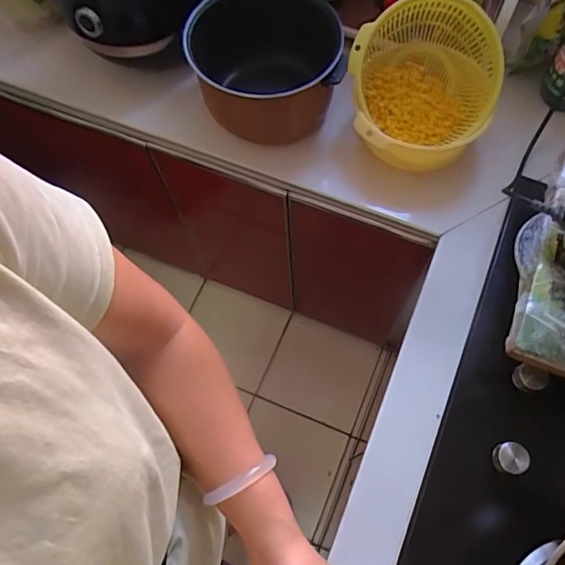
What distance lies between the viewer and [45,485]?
23.0 cm

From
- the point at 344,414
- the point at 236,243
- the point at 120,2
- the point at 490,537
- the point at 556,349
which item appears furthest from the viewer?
the point at 236,243

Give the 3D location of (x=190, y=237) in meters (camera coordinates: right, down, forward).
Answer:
(-0.362, -0.178, 1.903)

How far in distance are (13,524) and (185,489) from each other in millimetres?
224

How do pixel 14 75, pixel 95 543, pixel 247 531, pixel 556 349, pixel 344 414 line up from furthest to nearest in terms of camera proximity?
pixel 344 414, pixel 14 75, pixel 556 349, pixel 247 531, pixel 95 543

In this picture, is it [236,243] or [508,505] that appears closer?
[508,505]

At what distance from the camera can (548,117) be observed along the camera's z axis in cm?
79.5

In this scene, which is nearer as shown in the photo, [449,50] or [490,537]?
[490,537]

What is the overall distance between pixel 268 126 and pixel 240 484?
1.947ft

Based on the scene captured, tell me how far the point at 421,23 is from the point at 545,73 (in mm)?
254

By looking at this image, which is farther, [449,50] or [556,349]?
[449,50]

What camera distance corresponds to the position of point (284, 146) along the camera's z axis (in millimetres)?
801

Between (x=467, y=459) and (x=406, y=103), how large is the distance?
580 millimetres

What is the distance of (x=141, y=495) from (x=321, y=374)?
1.151 m

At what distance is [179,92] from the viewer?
2.843 feet

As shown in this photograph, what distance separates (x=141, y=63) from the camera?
2.831 feet

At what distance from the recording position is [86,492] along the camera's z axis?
250mm

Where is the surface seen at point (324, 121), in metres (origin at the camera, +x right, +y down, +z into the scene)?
(0.069, -0.255, 0.756)

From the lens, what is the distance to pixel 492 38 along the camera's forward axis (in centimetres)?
70.9

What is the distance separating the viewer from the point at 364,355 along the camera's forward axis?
1421mm

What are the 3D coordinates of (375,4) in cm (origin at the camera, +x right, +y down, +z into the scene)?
(18.9, -55.4, 95.8)

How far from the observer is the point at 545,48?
2.573 feet

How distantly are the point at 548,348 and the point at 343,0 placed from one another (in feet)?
2.673
